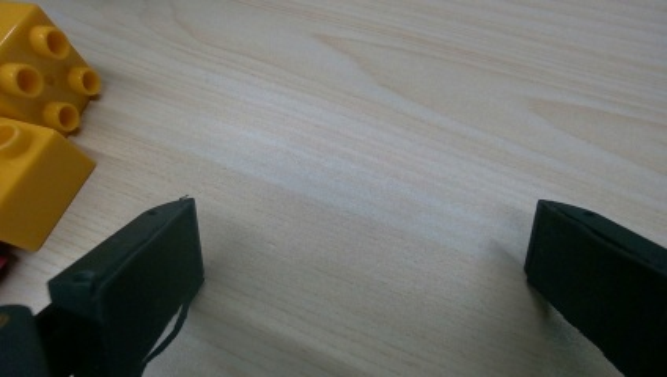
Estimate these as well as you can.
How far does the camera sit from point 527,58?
approximately 136 mm
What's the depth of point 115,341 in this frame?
approximately 56 mm
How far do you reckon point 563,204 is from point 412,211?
approximately 40 mm
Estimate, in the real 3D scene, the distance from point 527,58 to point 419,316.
approximately 112 mm
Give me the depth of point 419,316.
approximately 91 mm
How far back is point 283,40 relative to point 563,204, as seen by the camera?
approximately 65 mm
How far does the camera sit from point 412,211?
approximately 106 mm
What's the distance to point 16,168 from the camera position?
approximately 90 mm
